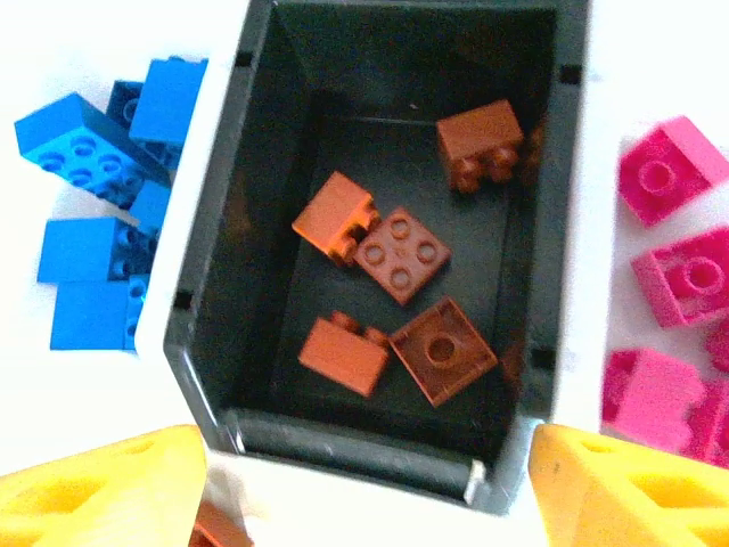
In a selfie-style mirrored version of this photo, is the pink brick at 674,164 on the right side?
no
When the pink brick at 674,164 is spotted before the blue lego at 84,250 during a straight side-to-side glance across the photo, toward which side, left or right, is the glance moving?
left
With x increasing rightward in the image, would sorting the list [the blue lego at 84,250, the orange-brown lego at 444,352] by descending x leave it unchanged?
no
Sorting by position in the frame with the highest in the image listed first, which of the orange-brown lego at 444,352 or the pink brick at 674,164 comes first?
the pink brick
